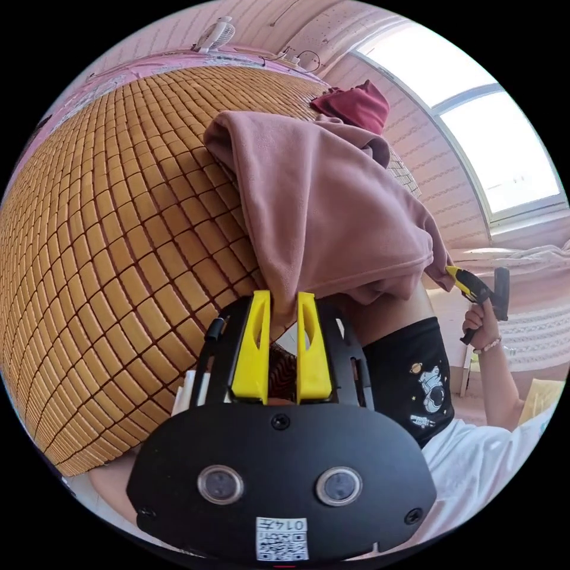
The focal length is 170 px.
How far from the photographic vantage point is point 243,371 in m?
0.067

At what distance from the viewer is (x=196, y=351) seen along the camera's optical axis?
12.0 cm

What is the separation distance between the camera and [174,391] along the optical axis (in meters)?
0.104

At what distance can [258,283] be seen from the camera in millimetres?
155

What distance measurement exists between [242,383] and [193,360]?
8.4cm

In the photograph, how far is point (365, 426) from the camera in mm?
43

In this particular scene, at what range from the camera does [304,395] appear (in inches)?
2.37

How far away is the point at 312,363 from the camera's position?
0.235ft

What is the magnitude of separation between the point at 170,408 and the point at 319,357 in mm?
136

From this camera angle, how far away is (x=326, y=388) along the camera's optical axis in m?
0.061

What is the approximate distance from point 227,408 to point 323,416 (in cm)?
3.4

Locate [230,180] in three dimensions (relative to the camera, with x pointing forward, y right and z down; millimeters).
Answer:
(155, -65, -123)

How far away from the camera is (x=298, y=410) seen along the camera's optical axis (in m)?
0.049

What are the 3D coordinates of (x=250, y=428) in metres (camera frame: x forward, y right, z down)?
(0.043, -0.012, 0.045)

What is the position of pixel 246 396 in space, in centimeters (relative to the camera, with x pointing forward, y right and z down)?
(5.9, -1.8, 4.3)
